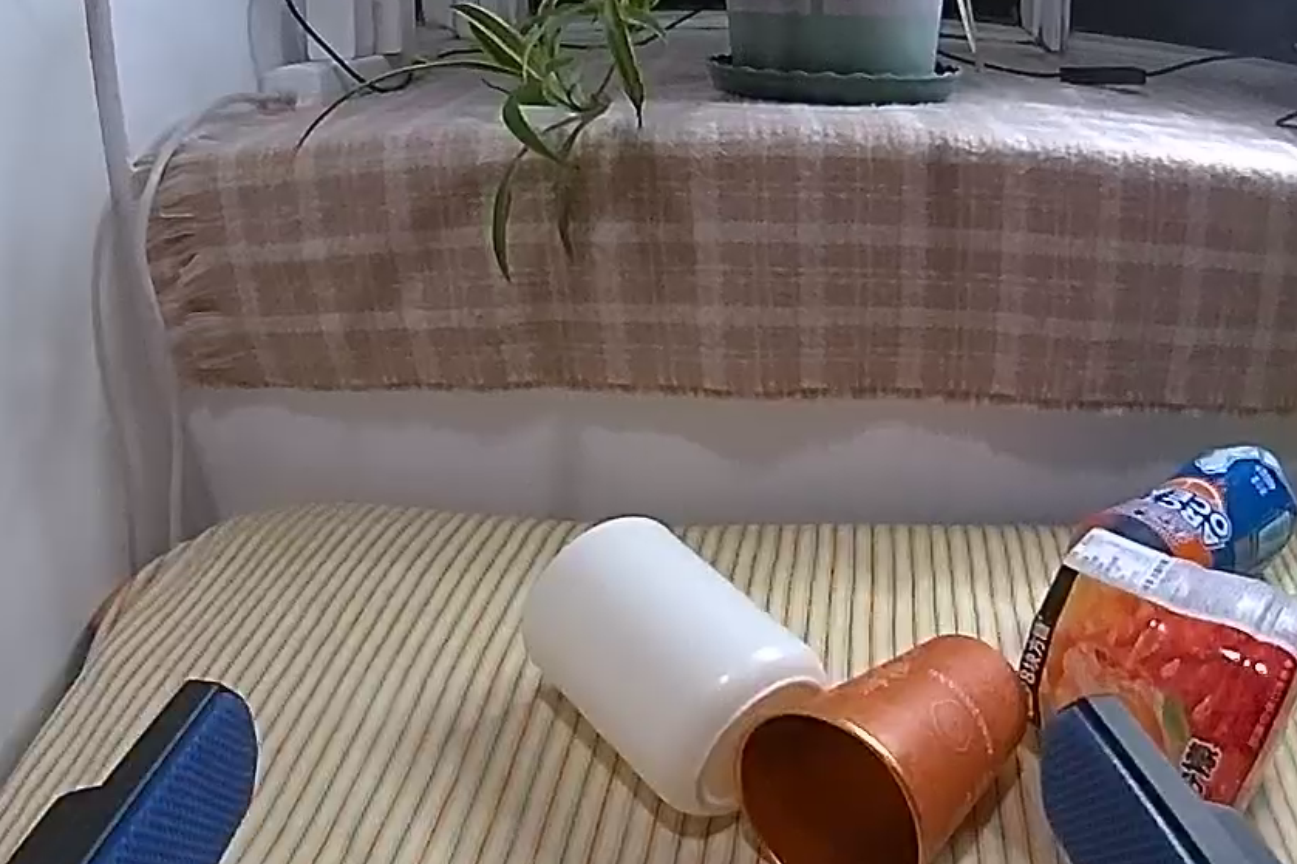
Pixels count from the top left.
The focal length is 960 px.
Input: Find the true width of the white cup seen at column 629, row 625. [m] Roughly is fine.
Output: 0.07
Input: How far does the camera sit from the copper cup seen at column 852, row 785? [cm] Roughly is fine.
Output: 30
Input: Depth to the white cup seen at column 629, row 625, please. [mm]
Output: 307
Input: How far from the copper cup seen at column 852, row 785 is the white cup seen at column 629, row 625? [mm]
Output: 94
